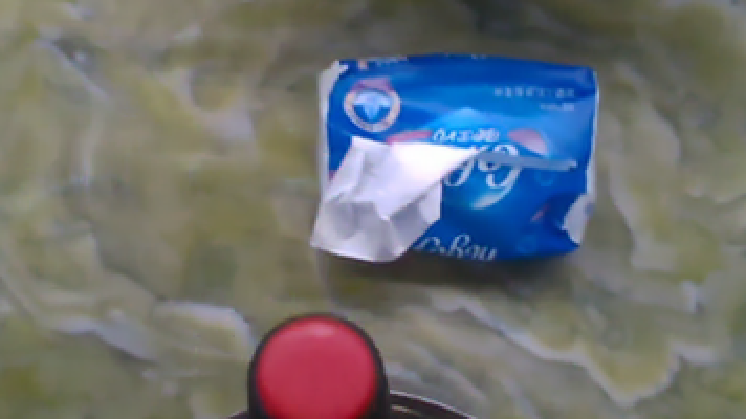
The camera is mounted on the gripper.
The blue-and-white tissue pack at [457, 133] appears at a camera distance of 49.4 cm.
